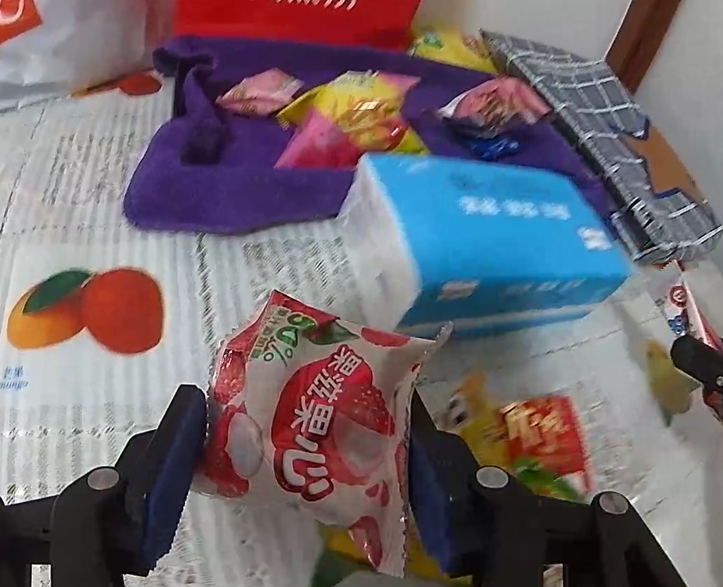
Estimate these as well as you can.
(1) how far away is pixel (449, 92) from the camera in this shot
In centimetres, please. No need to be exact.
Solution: 41 cm from the camera.
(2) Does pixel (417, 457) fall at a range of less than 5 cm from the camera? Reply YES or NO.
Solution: NO.
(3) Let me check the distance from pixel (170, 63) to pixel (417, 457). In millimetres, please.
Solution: Around 353 mm.
